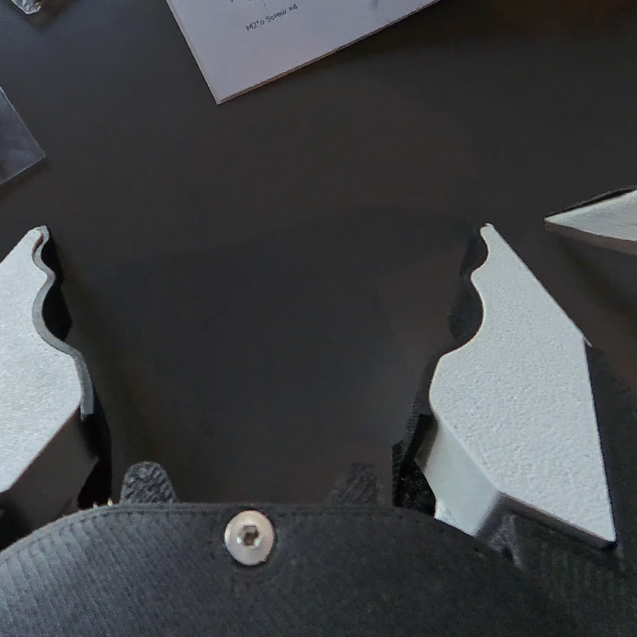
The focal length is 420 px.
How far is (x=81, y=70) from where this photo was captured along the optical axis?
134mm

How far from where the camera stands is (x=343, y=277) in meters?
0.14

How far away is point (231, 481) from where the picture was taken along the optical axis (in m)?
0.14

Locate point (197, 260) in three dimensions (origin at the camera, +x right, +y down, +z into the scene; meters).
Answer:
(-0.042, -0.020, 0.137)

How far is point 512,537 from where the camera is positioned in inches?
2.49

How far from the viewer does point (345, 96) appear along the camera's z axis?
0.474ft

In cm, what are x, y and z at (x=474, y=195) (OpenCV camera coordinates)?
(5.3, -4.4, 14.8)

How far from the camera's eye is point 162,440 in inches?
5.27

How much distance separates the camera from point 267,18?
14.1 centimetres

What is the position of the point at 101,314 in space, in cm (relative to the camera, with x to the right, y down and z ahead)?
(-7.3, -0.2, 13.2)

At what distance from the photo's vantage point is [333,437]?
0.14 m

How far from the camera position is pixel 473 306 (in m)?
0.10

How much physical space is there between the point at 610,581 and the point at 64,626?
6.2 cm

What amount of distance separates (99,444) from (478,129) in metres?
0.15
